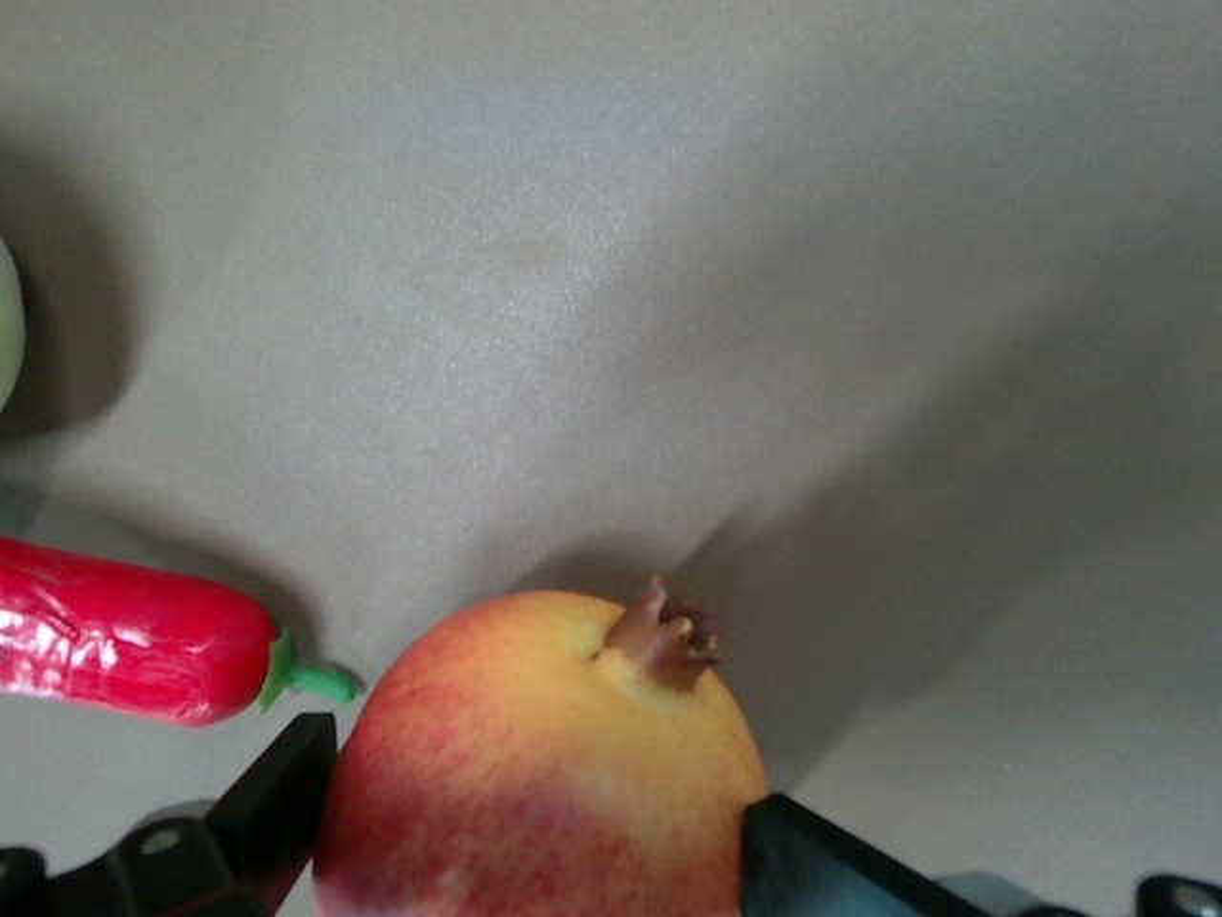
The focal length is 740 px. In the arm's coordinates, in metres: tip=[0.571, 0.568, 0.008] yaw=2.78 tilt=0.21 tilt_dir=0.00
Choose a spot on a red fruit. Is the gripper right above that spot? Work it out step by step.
Red fruit: at (543, 765)
Where the gripper would land: (579, 703)
Gap right in the picture ≈ 0.009 m (as if seen from straight overhead; perspective puts the point's pixel left of the landing spot)
Gap up in the picture ≈ 0.022 m (as if seen from straight overhead; perspective puts the point's pixel below the landing spot)
Picture right, in the arm's axes = (cos(yaw), sin(yaw)) = (cos(2.78), sin(2.78)) = (-0.935, 0.354)
Picture up, in the arm's axes = (-sin(yaw), cos(yaw)) = (-0.354, -0.935)
Move = gap right * picture right + gap up * picture up = 0.009 * (-0.935, 0.354) + 0.022 * (-0.354, -0.935) = (-0.016, -0.017) m
New position = tip + move = (0.571, 0.568) + (-0.016, -0.017) = (0.555, 0.551) m
Length of the move = sqrt((-0.016)^2 + (-0.017)^2) = 0.023 m
Lined up (within 0.02 m)? 0.023 >= 0.02, so no
